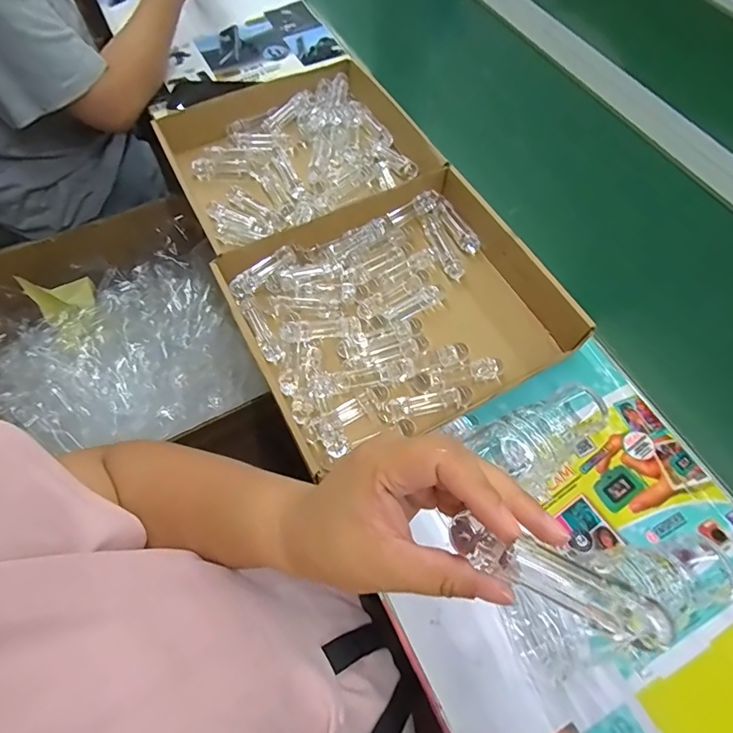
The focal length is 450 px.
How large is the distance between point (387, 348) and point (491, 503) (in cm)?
31.6

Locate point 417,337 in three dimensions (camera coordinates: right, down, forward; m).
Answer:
(0.055, -0.032, 0.495)

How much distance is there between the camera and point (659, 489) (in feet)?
1.426

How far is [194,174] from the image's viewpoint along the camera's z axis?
624 mm

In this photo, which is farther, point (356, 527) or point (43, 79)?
point (43, 79)

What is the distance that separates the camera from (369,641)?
432 millimetres

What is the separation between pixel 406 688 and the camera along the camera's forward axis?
420 mm

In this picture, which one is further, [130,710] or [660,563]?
[660,563]

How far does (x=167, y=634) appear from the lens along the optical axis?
220mm

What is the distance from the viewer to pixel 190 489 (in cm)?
30.5

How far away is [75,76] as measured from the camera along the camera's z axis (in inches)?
24.41

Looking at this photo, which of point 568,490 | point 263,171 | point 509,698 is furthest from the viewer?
point 263,171

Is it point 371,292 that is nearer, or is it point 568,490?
point 568,490

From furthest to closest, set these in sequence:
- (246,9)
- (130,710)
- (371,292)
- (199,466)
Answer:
(246,9) > (371,292) > (199,466) > (130,710)

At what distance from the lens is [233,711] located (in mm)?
214

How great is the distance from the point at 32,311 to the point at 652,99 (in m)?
1.208

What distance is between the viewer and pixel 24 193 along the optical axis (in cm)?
78.1

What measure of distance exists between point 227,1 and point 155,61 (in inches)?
9.06

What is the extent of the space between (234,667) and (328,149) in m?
0.605

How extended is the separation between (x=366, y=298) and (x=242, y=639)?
0.363 m

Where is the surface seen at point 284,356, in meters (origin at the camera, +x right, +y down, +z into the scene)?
(-0.087, -0.010, 0.487)

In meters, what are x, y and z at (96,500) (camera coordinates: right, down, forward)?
(-0.165, 0.082, 0.279)

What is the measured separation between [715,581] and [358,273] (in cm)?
44.6
